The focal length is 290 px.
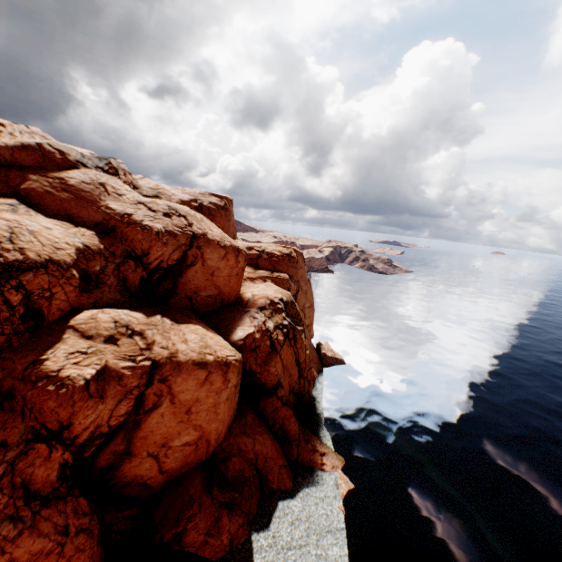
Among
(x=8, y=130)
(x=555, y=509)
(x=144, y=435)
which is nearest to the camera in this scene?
(x=144, y=435)

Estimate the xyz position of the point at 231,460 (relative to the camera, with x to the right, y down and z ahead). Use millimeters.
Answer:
(-4369, 15732, 25565)

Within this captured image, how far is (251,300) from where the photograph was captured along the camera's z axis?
38007 mm

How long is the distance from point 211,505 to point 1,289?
21057 mm

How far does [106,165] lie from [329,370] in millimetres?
44769

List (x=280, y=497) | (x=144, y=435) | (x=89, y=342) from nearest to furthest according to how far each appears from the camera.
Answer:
(x=89, y=342) → (x=144, y=435) → (x=280, y=497)

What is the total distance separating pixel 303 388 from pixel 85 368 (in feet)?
92.8

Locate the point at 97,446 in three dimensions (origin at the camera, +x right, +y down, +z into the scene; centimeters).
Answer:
(-1284, 1157, 2049)

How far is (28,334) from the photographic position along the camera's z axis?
19.3 metres

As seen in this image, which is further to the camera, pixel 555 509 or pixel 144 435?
pixel 555 509

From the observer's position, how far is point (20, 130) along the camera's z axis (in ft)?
112

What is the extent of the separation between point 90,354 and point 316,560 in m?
23.3

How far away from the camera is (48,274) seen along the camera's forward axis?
20.4 metres

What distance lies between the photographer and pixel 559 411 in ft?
151

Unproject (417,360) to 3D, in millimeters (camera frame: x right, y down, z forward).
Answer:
(27363, 16059, 58373)

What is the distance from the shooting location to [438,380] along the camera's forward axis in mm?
51820

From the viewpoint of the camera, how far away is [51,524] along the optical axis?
16.8 meters

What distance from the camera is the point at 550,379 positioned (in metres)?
56.1

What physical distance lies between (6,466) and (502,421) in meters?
55.2

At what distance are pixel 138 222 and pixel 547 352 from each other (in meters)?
89.4

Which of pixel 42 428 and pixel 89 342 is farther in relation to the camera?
pixel 89 342

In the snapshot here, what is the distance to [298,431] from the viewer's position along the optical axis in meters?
32.4

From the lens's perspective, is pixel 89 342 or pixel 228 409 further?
pixel 228 409
